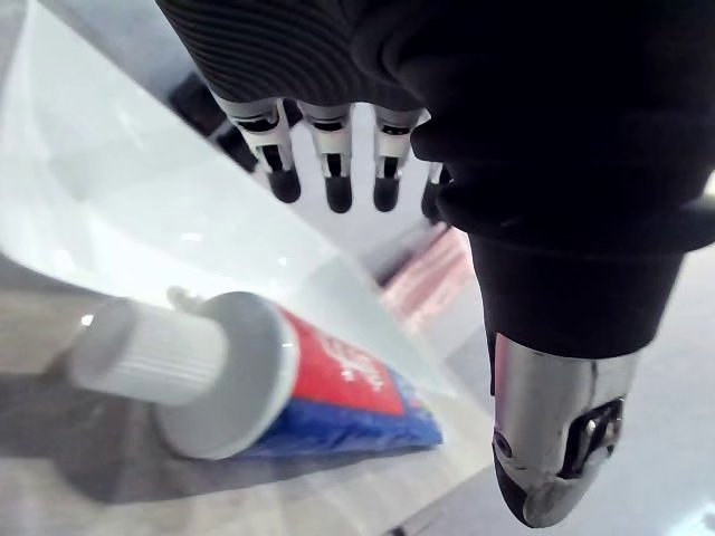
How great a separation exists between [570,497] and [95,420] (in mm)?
123

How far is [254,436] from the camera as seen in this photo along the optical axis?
4.00 inches

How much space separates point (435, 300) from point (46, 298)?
3.088 ft

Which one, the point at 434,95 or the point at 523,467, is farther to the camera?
the point at 523,467

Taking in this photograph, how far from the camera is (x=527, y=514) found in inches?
3.63

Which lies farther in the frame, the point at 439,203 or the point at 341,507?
the point at 341,507

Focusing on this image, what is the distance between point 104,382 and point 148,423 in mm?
19

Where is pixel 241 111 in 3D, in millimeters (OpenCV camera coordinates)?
(-43, -58, 117)

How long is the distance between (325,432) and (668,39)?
12.7 cm

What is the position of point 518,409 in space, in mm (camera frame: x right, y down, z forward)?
(32, 27, 70)

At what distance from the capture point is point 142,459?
8.5 centimetres

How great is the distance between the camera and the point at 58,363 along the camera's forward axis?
0.087 m

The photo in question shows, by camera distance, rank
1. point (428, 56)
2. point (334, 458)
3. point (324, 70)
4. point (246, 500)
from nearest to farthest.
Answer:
1. point (428, 56)
2. point (324, 70)
3. point (246, 500)
4. point (334, 458)

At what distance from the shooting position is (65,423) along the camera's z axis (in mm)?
78

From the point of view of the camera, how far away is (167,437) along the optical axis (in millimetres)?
91

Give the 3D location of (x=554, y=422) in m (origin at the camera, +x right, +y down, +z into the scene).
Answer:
(0.038, 0.029, 0.068)

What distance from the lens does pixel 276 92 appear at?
3.25 inches

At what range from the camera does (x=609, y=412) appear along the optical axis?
0.243ft

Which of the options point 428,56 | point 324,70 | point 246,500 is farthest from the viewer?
point 246,500

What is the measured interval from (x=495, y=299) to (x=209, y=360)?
0.307 feet

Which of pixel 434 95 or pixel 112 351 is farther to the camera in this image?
pixel 112 351

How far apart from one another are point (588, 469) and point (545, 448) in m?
0.028

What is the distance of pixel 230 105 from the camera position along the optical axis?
0.366 feet
